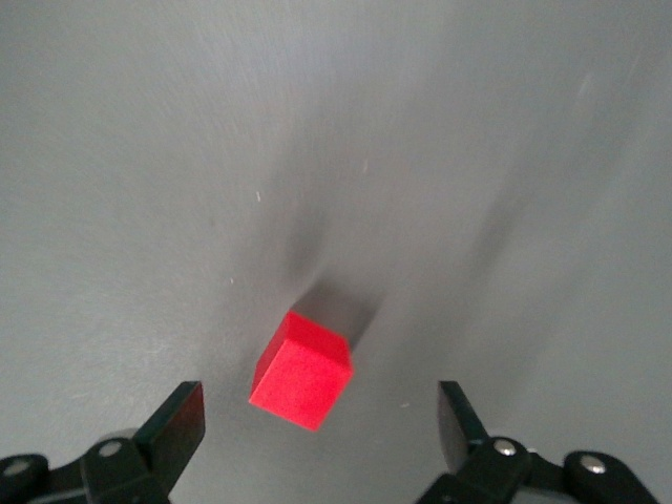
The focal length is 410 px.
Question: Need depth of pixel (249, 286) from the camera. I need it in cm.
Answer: 19.7

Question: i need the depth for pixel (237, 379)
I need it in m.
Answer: 0.207

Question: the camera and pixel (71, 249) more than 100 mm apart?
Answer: Yes.

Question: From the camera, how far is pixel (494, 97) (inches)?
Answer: 7.3

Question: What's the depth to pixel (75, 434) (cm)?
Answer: 20.7

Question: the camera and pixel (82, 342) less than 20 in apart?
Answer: Yes.

